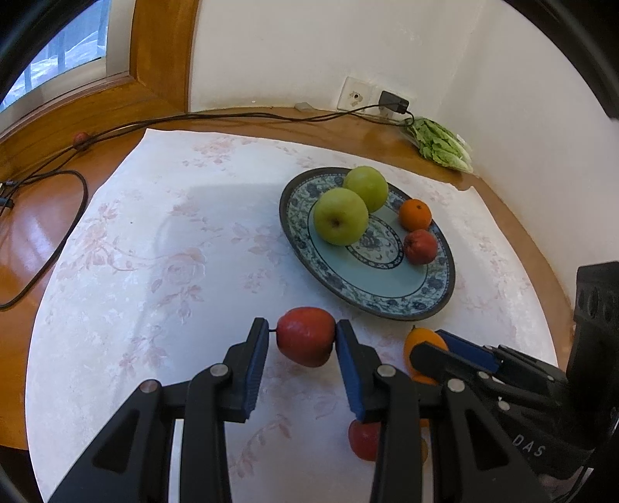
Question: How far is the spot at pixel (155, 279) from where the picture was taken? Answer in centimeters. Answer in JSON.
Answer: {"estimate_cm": 13.9}

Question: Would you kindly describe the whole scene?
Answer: A black gripper reaches over a wooden surface covered with a pale floral cloth, in a corner with white walls. Fruit sits on a patterned plate and on the cloth, and a leafy green vegetable lies near the wall. Black cables run along the back edge to a wall outlet, and part of a window shows at the upper left.

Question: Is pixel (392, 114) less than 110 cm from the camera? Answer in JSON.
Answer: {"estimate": true}

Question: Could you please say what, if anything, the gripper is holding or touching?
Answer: The gripper is holding a round red fruit or vegetable between its two black fingers.

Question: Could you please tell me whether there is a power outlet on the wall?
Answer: Yes, there is.

